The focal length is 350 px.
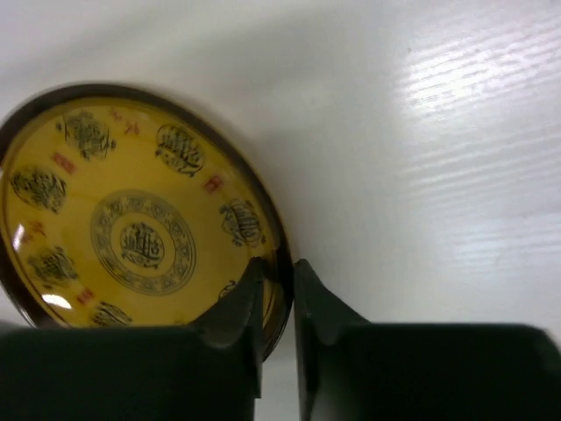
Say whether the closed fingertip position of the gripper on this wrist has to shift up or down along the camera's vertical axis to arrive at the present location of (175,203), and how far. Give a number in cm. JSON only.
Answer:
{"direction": "up", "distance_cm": 2.7}

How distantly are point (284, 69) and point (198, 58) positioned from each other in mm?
34

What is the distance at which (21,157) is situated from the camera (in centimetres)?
15.1

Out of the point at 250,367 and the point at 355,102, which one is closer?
the point at 250,367

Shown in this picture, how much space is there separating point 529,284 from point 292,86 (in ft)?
0.41

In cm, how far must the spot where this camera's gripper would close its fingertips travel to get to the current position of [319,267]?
1.8

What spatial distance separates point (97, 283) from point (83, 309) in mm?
17

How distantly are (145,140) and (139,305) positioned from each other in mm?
80

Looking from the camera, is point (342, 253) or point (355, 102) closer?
point (355, 102)

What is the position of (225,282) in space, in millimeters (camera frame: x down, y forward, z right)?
(30, 155, -27)

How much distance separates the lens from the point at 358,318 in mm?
82

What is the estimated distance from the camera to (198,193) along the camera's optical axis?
143mm

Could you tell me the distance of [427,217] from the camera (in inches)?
5.46

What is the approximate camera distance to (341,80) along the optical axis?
4.99 inches

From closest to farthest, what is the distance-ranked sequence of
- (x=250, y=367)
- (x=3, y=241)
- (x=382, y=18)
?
1. (x=250, y=367)
2. (x=382, y=18)
3. (x=3, y=241)

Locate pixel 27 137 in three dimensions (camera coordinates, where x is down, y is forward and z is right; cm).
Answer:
(-3.4, 14.8, -11.3)

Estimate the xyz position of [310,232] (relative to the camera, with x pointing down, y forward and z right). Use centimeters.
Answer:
(0.8, 15.0, 1.0)

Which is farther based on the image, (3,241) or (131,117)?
(3,241)

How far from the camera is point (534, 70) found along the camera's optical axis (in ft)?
0.38

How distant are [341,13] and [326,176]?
0.06 meters

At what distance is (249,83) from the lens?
13.3 centimetres

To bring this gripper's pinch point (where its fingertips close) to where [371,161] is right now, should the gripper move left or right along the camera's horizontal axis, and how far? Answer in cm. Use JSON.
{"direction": "right", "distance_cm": 3.6}

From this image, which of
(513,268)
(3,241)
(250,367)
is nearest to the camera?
(250,367)

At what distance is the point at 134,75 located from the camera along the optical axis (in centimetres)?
14.0

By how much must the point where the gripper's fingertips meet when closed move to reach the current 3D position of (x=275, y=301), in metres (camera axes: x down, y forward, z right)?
(0.016, 0.000, -0.002)

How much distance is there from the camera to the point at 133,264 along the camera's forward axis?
160 mm

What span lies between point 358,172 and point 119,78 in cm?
10.6
